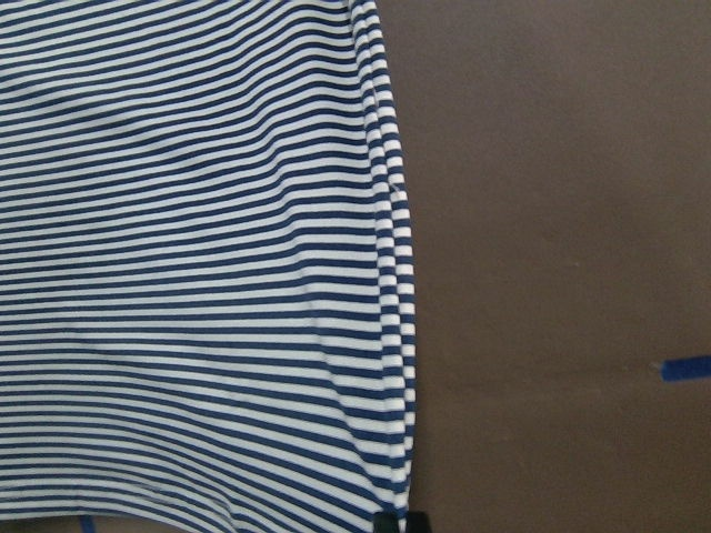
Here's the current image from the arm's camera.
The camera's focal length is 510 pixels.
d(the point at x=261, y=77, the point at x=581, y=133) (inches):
6.1
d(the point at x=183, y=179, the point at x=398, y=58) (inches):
4.9
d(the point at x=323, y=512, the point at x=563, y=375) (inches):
5.0
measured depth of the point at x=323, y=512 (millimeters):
203
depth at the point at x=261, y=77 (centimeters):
25.7
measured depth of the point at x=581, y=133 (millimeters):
235
